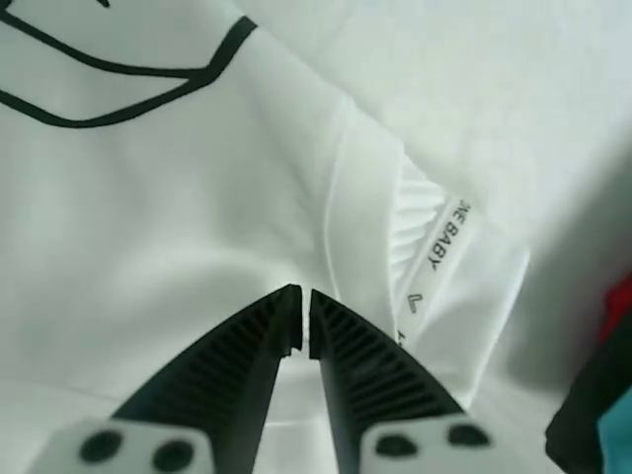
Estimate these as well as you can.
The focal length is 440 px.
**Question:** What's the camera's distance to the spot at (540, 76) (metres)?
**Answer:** 0.140 m

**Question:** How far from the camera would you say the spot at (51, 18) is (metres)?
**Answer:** 0.124 m

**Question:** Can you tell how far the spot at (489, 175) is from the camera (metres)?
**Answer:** 0.146 m

